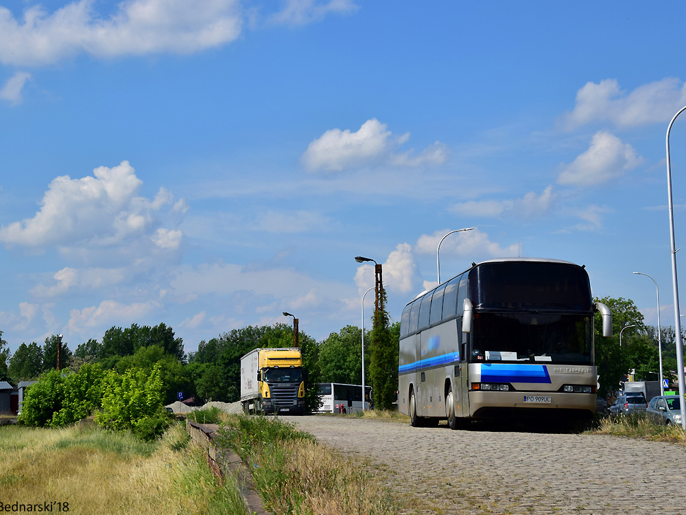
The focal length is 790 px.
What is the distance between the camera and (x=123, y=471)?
66.9ft

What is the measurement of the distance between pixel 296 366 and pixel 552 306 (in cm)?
3057

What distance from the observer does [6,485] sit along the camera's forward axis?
2048 centimetres

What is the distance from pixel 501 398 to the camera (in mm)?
18540

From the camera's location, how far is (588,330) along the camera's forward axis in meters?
19.0

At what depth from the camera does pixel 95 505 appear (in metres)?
16.1

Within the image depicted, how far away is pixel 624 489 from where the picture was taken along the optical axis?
881 cm

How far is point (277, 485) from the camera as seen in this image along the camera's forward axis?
8126 millimetres

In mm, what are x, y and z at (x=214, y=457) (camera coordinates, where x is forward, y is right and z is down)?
(11933, -1935, 3010)

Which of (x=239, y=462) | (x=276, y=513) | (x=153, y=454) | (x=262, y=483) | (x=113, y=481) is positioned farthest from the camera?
(x=153, y=454)

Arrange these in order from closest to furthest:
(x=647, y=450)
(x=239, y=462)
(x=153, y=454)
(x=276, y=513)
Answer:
(x=276, y=513) → (x=239, y=462) → (x=647, y=450) → (x=153, y=454)

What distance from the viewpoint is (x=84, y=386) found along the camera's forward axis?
42.1 meters

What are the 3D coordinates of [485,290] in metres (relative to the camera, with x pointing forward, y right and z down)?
(19.10, 3.43, 0.79)

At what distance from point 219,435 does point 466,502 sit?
802 centimetres

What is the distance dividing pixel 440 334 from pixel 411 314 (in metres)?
5.51

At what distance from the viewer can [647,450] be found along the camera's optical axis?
1327 cm

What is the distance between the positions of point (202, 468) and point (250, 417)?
5477mm

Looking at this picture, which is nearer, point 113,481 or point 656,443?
point 656,443

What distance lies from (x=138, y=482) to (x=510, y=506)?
1085 centimetres

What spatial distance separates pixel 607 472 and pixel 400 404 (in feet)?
62.1

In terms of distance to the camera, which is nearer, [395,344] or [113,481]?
[113,481]

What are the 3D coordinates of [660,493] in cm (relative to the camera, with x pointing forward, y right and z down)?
(860, 345, 256)
